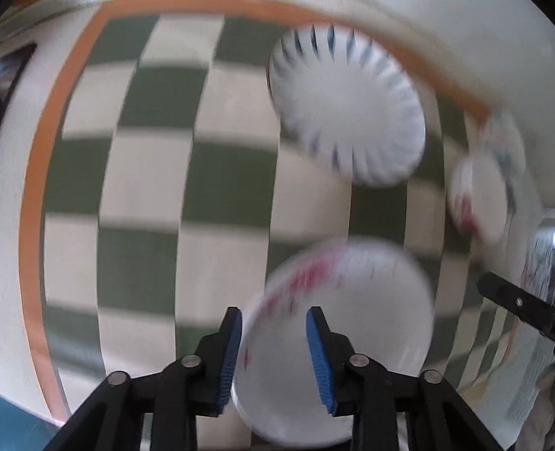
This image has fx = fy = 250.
> Of the two, point <236, 210> and point <169, 389>, which is closest to the camera?
point <169, 389>
> Depth check: is the white rose-patterned plate at <382, 311> in front of the checked counter at <141, 224> from the camera's point of view?
no
> distance camera point <277, 202>
Measure in meters.
0.22 metres
> How far into the scene is point <283, 227>, counting from the camera (meters)?
0.22 metres
> Estimate the camera's range to point <318, 161>. Measure in meters.
0.23 metres
> What's the range from the camera to point <416, 331> (meters)?
0.21 metres
